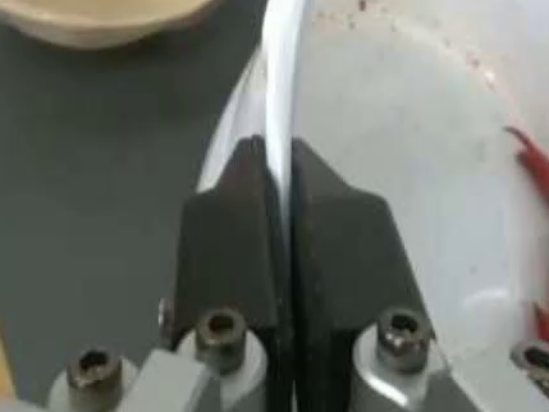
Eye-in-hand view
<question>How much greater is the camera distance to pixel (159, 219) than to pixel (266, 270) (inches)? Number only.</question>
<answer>12.6</answer>
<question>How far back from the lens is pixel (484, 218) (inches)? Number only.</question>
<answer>8.7</answer>
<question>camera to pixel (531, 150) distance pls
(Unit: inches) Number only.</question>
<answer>9.1</answer>
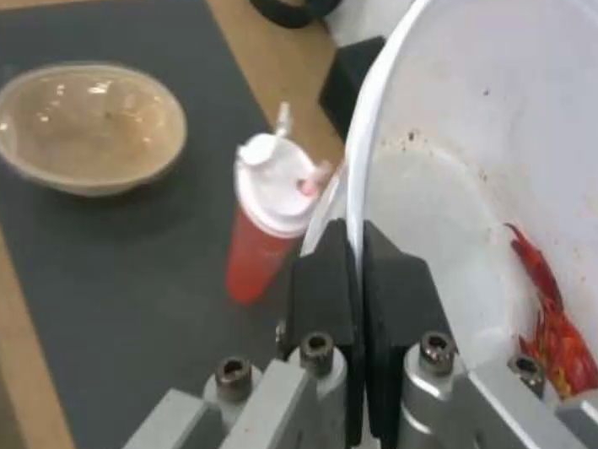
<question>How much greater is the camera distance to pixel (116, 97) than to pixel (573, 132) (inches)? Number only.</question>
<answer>15.2</answer>
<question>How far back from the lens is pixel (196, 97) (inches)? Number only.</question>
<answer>27.1</answer>
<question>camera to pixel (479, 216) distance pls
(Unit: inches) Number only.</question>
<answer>8.4</answer>
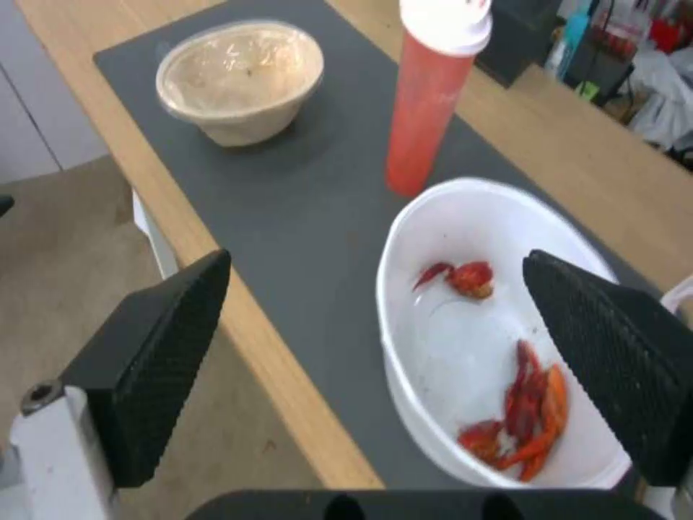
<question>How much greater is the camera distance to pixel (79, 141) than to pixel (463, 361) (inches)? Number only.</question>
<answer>39.5</answer>
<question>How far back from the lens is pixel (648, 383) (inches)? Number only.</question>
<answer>2.9</answer>
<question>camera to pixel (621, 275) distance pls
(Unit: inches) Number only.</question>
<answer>18.6</answer>
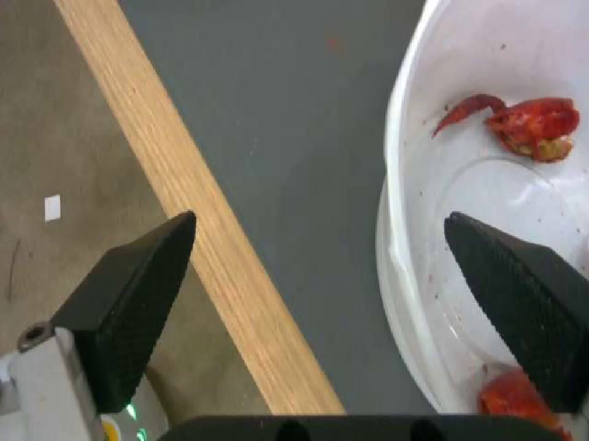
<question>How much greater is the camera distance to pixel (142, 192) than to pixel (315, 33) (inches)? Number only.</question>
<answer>30.4</answer>
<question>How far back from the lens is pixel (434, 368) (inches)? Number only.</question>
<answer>4.1</answer>
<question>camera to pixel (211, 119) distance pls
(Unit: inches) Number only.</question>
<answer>8.8</answer>
